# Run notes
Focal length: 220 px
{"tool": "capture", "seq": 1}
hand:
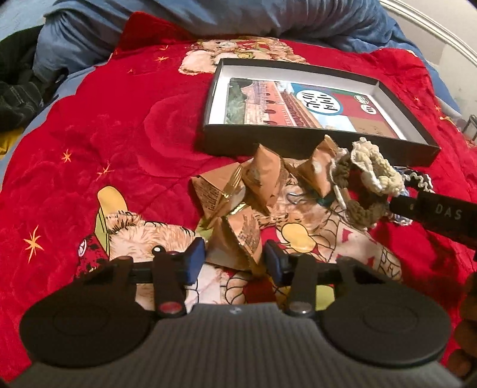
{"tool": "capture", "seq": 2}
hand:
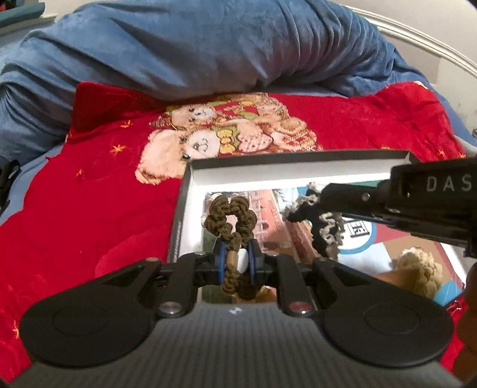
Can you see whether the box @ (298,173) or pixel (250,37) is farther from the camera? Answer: Pixel (250,37)
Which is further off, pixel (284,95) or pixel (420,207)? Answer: Pixel (284,95)
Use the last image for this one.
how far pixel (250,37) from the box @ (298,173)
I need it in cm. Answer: 32.6 centimeters
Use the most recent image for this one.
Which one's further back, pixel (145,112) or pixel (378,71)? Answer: Pixel (378,71)
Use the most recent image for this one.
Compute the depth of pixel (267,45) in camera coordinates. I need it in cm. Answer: 41.1 centimeters
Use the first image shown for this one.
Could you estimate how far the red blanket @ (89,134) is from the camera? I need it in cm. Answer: 23.6 centimeters
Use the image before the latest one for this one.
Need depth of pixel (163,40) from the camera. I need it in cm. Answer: 48.9 centimeters
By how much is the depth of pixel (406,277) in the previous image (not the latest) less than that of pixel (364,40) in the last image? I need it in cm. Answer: 31.2 centimeters
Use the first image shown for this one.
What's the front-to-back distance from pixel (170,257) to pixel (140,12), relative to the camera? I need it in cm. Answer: 27.7 centimeters
